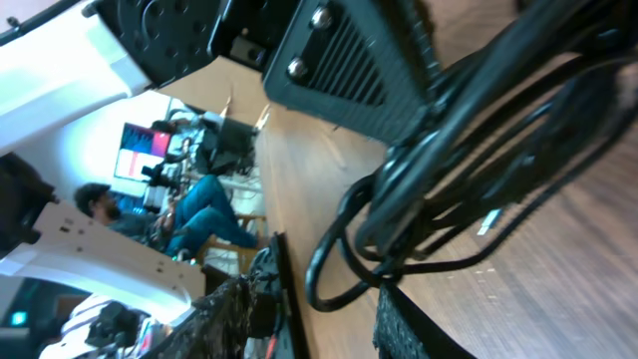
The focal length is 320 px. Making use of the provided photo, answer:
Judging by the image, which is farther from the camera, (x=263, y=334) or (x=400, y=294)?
(x=263, y=334)

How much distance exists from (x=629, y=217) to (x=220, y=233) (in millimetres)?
1981

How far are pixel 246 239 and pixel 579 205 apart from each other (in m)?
2.02

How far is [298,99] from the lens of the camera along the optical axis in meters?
0.13

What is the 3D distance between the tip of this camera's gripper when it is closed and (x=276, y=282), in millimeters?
449

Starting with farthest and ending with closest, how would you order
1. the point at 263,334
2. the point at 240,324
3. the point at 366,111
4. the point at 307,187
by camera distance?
the point at 307,187 > the point at 263,334 > the point at 366,111 > the point at 240,324

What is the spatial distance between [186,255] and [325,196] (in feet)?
5.23

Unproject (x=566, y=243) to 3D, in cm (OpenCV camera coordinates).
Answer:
(16.5, 4.3, 20.9)

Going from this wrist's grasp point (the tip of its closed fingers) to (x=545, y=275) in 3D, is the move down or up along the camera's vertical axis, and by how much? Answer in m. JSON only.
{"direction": "down", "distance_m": 0.031}

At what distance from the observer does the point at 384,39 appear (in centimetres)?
10.3

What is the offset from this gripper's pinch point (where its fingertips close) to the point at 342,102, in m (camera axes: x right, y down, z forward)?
(0.010, -0.062, 0.023)

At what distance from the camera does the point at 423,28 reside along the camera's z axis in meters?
0.11

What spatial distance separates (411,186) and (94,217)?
2550mm

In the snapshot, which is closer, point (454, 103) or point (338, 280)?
point (454, 103)

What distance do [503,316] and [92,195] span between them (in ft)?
8.32

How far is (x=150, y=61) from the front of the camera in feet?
0.66

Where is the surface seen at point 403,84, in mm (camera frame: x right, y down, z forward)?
(26, -28, 97)

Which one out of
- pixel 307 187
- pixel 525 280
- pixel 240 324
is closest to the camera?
pixel 240 324

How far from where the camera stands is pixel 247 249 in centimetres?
211.1

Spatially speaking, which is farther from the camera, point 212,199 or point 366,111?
point 212,199

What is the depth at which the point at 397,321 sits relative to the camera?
2.89 inches

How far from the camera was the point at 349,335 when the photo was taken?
0.38 metres

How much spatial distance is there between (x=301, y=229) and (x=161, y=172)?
7.537ft

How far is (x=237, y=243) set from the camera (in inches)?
81.29

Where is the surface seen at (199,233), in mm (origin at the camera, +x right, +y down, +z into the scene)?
(-686, 331, 1909)

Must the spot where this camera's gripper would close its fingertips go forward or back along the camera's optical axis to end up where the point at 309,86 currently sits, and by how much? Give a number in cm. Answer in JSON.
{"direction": "forward", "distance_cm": 3.8}

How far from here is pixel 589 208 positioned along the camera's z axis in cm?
20.3
